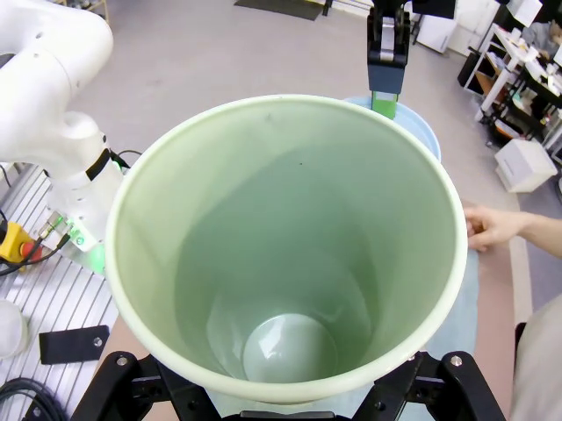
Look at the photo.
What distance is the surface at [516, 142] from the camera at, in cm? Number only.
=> 170.5
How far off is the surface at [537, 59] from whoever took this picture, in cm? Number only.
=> 179.4
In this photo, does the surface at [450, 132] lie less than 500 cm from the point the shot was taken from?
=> Yes
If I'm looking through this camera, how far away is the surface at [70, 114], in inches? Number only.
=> 14.9
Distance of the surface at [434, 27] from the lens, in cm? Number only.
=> 271.1
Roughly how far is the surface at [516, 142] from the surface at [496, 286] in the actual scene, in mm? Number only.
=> 1844
